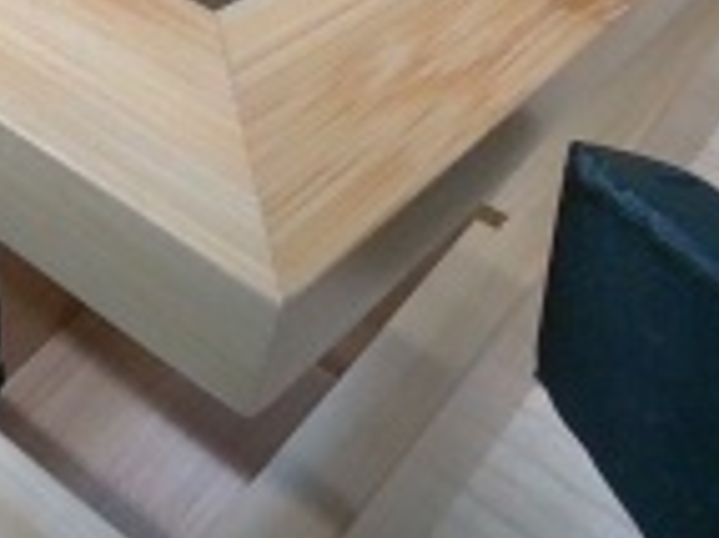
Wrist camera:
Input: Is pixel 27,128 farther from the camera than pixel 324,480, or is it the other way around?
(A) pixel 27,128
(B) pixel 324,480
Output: (B)
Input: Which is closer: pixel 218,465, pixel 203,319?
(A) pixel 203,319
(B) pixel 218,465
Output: (A)
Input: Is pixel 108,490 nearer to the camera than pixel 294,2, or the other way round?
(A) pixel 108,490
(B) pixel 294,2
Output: (B)
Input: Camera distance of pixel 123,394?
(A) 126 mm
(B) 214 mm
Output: (B)
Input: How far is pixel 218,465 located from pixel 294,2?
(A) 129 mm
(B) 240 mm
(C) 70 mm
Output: (A)
